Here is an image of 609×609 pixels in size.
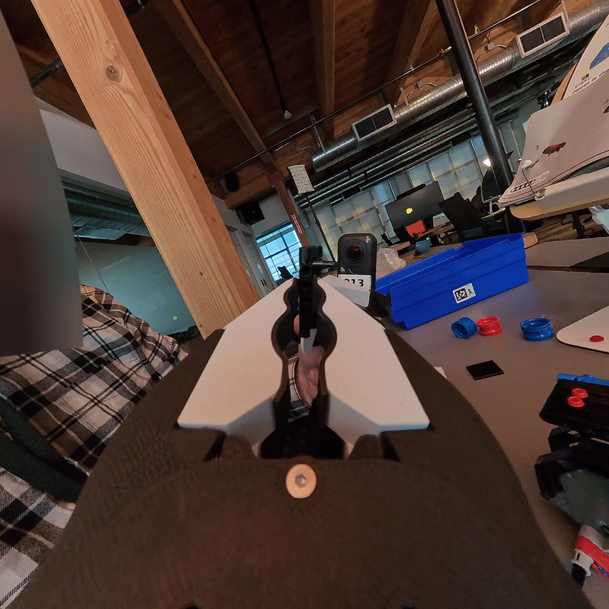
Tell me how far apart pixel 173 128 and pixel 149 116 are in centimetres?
10.3

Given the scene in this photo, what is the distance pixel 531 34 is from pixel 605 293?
19.113ft

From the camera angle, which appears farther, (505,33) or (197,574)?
(505,33)

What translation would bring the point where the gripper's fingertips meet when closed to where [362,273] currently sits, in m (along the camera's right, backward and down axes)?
(0.067, -0.146, -0.021)

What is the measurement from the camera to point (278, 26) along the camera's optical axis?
2.761 metres

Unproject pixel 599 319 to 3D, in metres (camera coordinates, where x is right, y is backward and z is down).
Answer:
(0.369, -0.319, 0.018)

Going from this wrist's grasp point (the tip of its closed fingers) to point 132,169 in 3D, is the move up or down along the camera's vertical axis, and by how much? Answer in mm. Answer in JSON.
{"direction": "up", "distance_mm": 383}

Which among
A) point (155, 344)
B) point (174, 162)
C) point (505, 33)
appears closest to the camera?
point (155, 344)

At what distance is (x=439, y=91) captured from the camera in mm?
4152

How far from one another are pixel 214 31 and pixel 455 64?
156.23 inches

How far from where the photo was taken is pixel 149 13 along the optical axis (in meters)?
2.173

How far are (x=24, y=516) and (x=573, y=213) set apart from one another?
2731 millimetres

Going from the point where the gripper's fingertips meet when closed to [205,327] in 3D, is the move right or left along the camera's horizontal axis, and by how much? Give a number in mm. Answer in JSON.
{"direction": "left", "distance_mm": 315}

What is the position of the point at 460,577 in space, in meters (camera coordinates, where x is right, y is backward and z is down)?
(0.024, -0.039, 0.041)

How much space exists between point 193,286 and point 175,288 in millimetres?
2527

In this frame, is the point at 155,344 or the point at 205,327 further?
the point at 205,327

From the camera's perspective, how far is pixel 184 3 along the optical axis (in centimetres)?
220.8

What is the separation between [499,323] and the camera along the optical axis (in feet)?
1.377

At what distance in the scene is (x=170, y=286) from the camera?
9.777 ft

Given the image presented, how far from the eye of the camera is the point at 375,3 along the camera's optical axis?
9.691 feet

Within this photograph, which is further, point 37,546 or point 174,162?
point 174,162

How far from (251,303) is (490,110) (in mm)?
1089

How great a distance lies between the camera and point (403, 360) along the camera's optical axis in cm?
8.2

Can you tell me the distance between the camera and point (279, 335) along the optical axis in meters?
0.096

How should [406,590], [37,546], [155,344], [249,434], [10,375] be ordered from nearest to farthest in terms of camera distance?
[406,590] → [249,434] → [37,546] → [10,375] → [155,344]

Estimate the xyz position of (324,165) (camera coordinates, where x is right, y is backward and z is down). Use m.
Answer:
(0.367, -4.728, -2.580)

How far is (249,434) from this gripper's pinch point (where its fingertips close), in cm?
9.9
